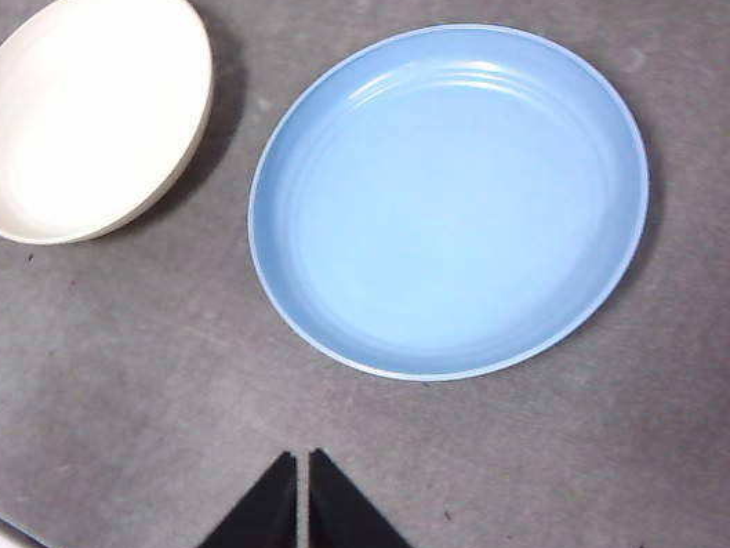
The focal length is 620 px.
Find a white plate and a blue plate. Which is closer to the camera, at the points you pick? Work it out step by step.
White plate: pixel (84, 113), depth ≈ 44.4 cm
Blue plate: pixel (450, 200), depth ≈ 33.8 cm
Depths: 33.8 < 44.4
Closer to the camera: blue plate
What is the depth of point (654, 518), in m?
0.272
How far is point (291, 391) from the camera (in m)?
0.340
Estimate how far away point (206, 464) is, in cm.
34.2
